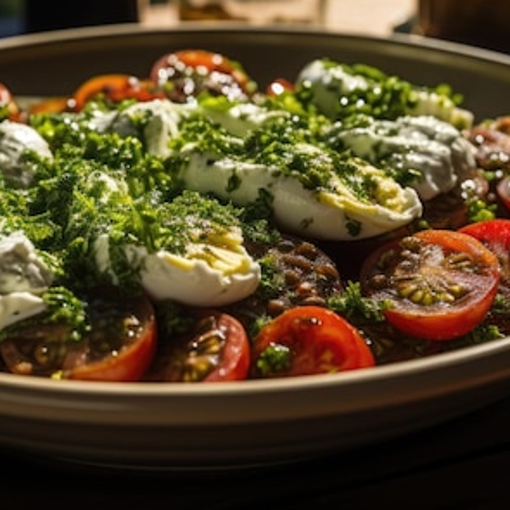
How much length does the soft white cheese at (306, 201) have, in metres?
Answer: 0.07 m end to end.
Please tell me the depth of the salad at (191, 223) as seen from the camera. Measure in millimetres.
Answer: Roughly 553 mm.
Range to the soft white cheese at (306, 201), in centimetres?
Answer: That's 57 cm.
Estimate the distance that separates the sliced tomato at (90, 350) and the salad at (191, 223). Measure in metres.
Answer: About 0.06 m.
